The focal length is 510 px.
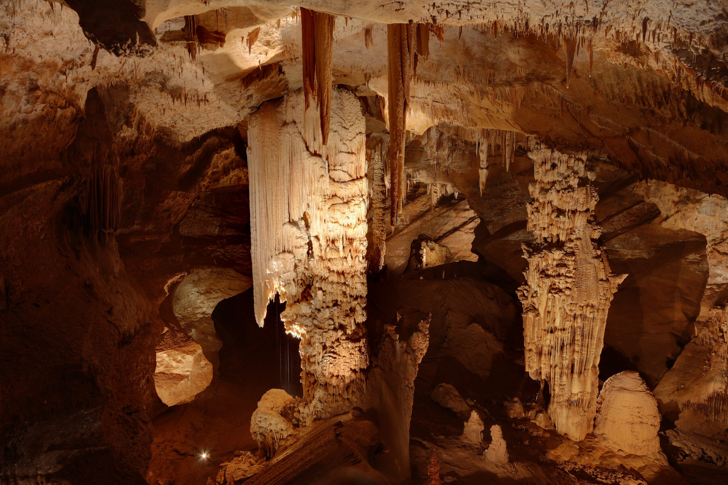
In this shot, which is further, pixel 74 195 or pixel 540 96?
pixel 540 96

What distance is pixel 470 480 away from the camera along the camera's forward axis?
6156 mm

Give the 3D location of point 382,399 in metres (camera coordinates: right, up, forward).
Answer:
(0.20, -1.77, 5.80)

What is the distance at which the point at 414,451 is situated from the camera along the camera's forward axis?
6590mm

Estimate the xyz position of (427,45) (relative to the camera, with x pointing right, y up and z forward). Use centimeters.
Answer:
(51, 158, 411)

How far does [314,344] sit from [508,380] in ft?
17.8

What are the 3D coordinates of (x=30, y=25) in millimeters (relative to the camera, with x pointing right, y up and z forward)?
(-2317, 1503, 3561)

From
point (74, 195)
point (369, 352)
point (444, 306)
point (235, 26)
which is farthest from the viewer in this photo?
point (444, 306)

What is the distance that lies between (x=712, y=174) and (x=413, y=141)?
5156 mm

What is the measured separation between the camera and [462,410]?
323 inches

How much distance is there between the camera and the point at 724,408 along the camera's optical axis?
7.32 metres

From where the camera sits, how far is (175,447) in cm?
768

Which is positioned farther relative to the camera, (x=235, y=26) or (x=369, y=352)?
(x=369, y=352)

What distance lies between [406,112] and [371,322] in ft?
23.0

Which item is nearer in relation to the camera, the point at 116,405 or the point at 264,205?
the point at 116,405

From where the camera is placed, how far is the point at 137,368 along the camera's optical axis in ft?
19.5

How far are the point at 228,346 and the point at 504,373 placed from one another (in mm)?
5545

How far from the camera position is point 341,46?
530cm

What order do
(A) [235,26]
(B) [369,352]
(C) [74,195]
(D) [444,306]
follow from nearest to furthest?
1. (A) [235,26]
2. (C) [74,195]
3. (B) [369,352]
4. (D) [444,306]

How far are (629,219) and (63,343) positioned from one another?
384 inches

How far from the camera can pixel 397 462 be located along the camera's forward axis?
5.59 meters

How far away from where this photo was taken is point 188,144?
7.51 meters

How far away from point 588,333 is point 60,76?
6.44 m
